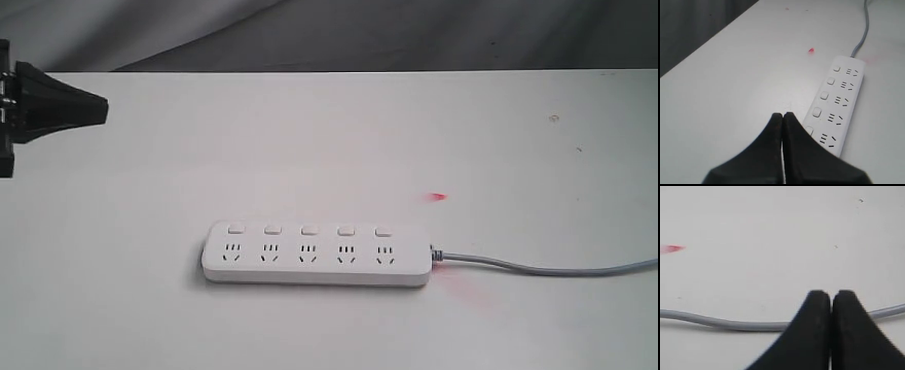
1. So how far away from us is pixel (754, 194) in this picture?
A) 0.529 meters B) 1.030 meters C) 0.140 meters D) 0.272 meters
A)
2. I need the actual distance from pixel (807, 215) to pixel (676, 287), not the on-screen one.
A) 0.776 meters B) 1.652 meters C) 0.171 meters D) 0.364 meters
C)
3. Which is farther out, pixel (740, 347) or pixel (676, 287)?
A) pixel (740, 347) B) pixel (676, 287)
B)
